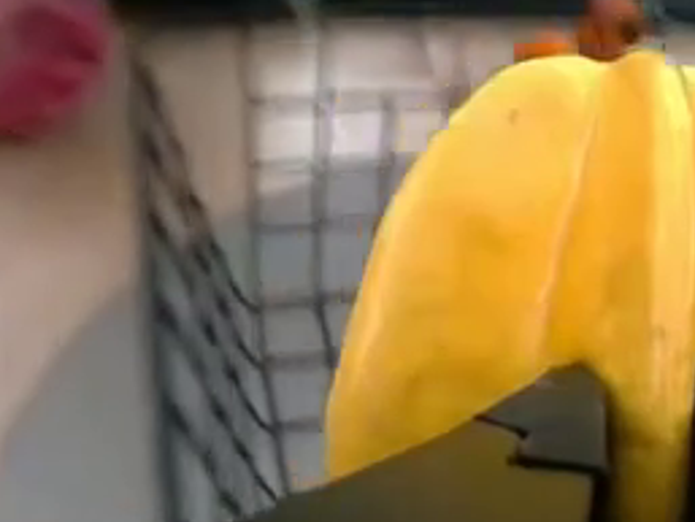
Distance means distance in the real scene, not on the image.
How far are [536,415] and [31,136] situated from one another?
1.222 feet

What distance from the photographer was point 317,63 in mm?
471

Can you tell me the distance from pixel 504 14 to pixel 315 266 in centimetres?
21.9

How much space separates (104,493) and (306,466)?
0.218 feet

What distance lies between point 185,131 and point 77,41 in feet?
0.220

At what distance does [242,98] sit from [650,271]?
37.1cm

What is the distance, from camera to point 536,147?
119mm

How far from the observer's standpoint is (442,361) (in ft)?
0.381

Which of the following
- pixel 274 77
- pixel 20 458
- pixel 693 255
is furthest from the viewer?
pixel 274 77

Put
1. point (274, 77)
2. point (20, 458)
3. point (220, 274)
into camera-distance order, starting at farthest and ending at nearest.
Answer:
point (274, 77)
point (220, 274)
point (20, 458)

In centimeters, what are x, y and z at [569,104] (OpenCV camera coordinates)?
(3.1, -2.2, 12.0)

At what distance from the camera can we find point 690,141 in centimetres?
10.6

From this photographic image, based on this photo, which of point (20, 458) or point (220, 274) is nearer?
point (20, 458)

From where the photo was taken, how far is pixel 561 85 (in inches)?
4.85

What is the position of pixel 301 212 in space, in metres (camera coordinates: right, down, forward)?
(-0.018, -0.022, 0.403)

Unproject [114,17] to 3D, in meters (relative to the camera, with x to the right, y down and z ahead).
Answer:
(-0.113, -0.123, 0.478)

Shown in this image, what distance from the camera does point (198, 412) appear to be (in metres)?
0.336

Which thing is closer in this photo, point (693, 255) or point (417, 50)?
point (693, 255)

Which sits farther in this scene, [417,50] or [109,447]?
[417,50]

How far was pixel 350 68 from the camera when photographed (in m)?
0.470

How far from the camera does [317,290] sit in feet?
1.235

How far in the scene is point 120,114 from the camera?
43.4cm

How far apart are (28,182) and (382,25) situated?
0.203 metres
